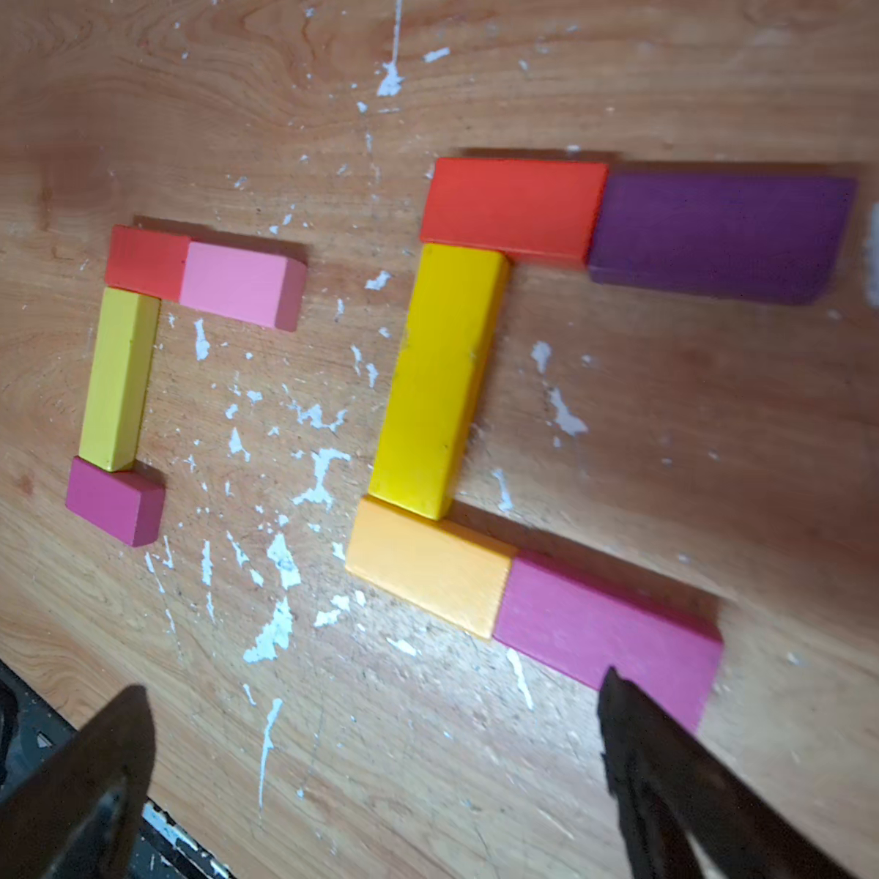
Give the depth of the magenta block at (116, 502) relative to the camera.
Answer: 259 millimetres.
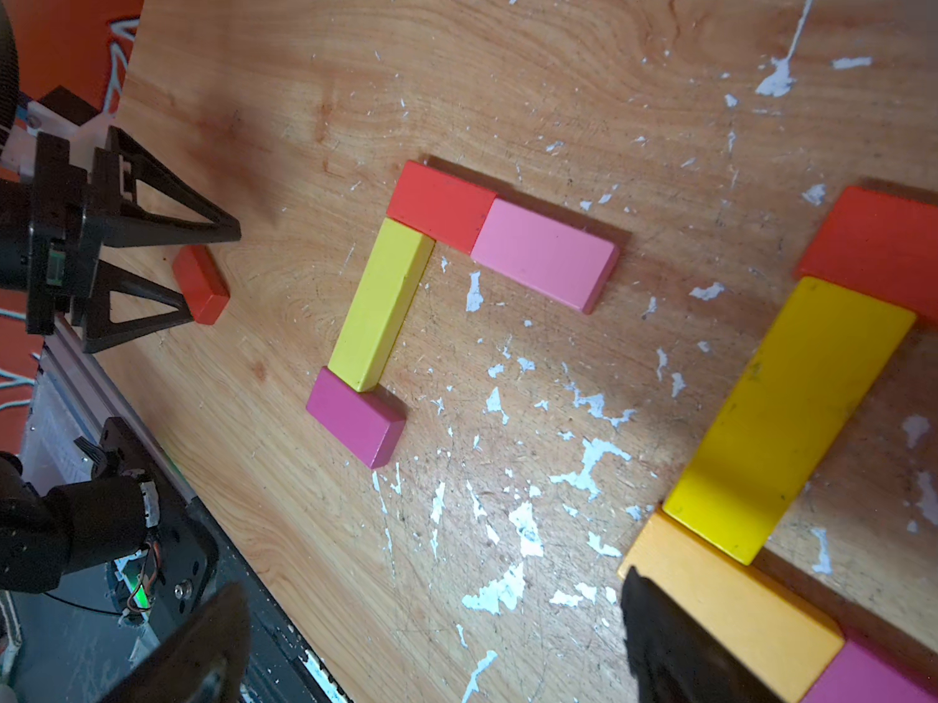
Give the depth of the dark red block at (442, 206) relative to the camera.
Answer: 214 millimetres.
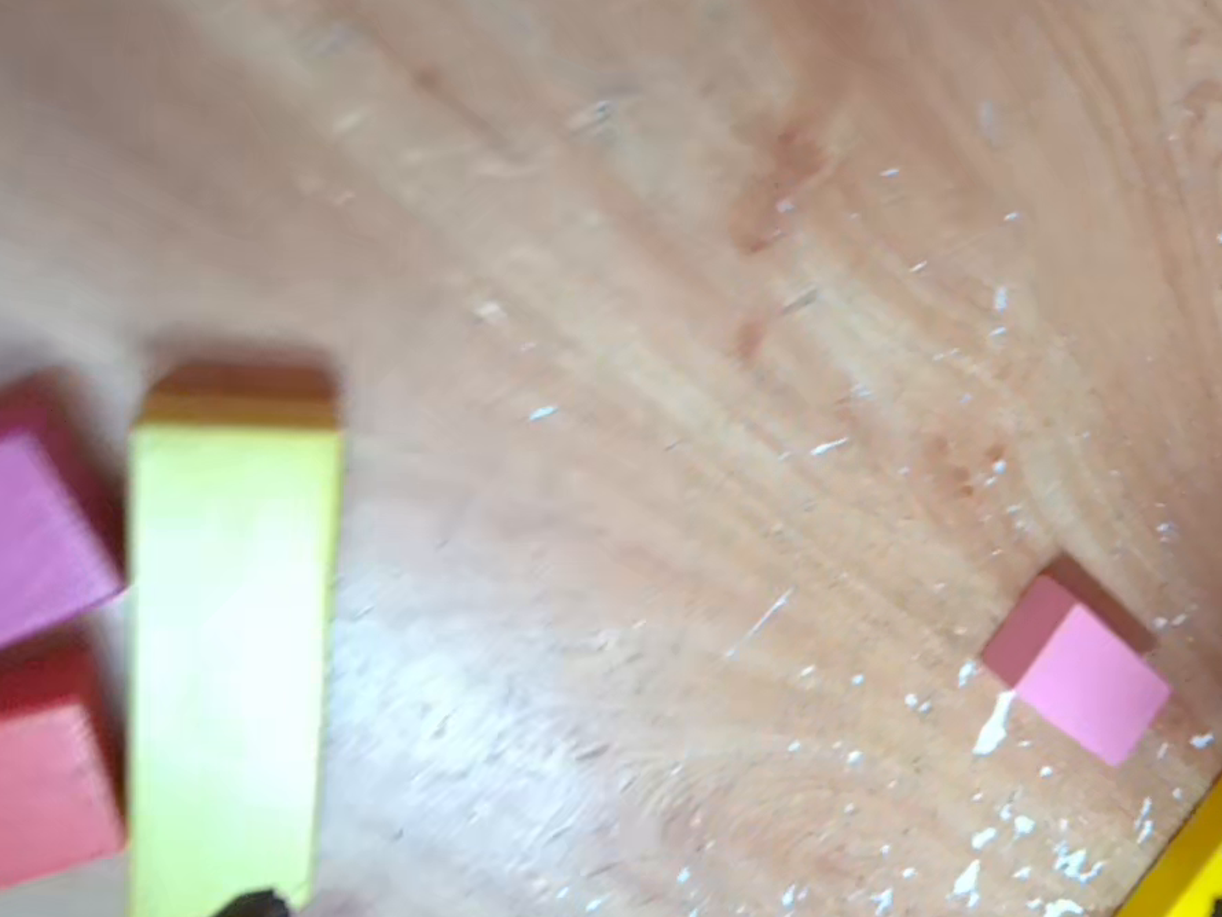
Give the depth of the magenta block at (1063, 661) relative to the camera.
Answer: 246 millimetres.
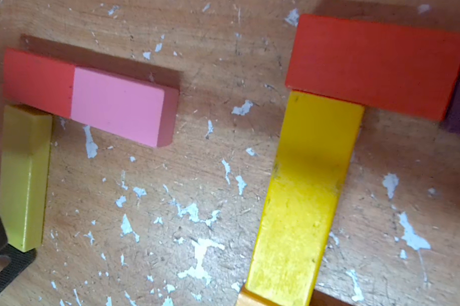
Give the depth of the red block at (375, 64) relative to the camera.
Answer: 128 millimetres.
